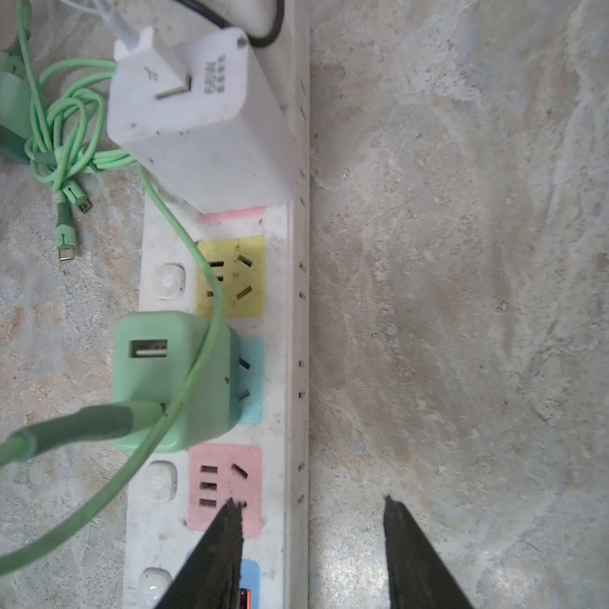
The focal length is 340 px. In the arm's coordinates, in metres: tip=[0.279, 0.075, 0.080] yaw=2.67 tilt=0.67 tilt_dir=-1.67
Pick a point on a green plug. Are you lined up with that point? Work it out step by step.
Green plug: pixel (64, 223)
Spot straight below the gripper: (350, 465)
Gap right in the picture: about -0.179 m
Gap up in the picture: about 0.132 m
Picture right, in the arm's axes = (cos(yaw), sin(yaw)) = (cos(2.67), sin(2.67)) = (-0.891, 0.454)
Picture up, in the arm's axes = (-sin(yaw), cos(yaw)) = (-0.454, -0.891)
Move = gap right * picture right + gap up * picture up = -0.179 * (-0.891, 0.454) + 0.132 * (-0.454, -0.891) = (0.100, -0.199) m
Goal = tip + move = (0.279, 0.075) + (0.100, -0.199) = (0.379, -0.124) m
Length of the move = sqrt(0.100^2 + (-0.199)^2) = 0.223 m
Lined up (within 0.02 m)? 0.223 >= 0.02, so no
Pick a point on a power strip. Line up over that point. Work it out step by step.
Power strip: pixel (169, 491)
Spot straight below the gripper: (350, 465)
Gap right in the picture: about -0.074 m
Gap up in the picture: about -0.006 m
Picture right, in the arm's axes = (cos(yaw), sin(yaw)) = (cos(2.67), sin(2.67)) = (-0.891, 0.454)
Picture up, in the arm's axes = (-sin(yaw), cos(yaw)) = (-0.454, -0.891)
Move = gap right * picture right + gap up * picture up = -0.074 * (-0.891, 0.454) + (-0.006) * (-0.454, -0.891) = (0.069, -0.028) m
Goal = tip + move = (0.279, 0.075) + (0.069, -0.028) = (0.348, 0.047) m
Length of the move = sqrt(0.069^2 + (-0.028)^2) = 0.074 m
Lined up before the move (within 0.02 m)? 0.074 >= 0.02, so no
